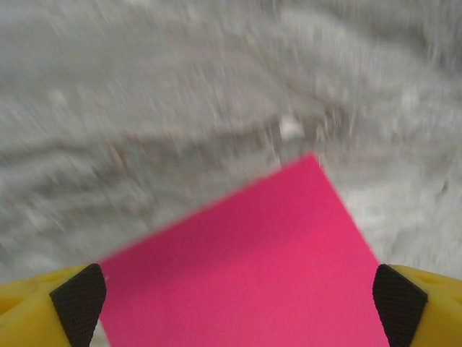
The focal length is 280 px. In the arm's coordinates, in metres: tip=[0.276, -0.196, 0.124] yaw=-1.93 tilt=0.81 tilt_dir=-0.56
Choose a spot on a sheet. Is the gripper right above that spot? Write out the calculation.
Sheet: at (245, 267)
Going straight down, the gripper lands at: (207, 278)
Offset right in the image ≈ 0.027 m
Offset up in the image ≈ 0.007 m
Image right, in the arm's axes = (cos(yaw), sin(yaw)) = (cos(-1.93), sin(-1.93)) = (-0.352, -0.936)
Image up, in the arm's axes = (-sin(yaw), cos(yaw)) = (0.936, -0.352)
Move = offset right × image right + offset up × image up = 0.027 × (-0.352, -0.936) + 0.007 × (0.936, -0.352) = (-0.003, -0.028) m
Target = tip + move = (0.276, -0.196) + (-0.003, -0.028) = (0.273, -0.224) m
Distance to move = √((-0.003)² + (-0.028)²) = 0.028 m
Lined up (within 0.02 m)? 0.028 ≥ 0.02, so no
